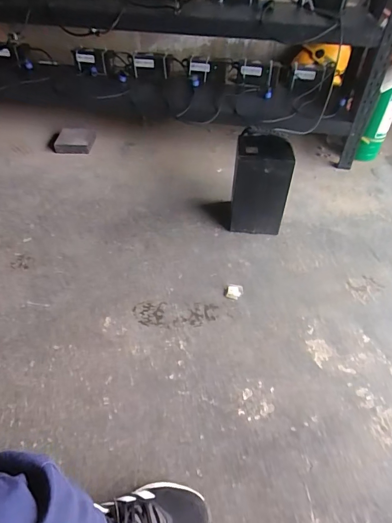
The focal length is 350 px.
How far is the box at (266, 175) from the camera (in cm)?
106.9
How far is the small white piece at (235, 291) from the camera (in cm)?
94.0
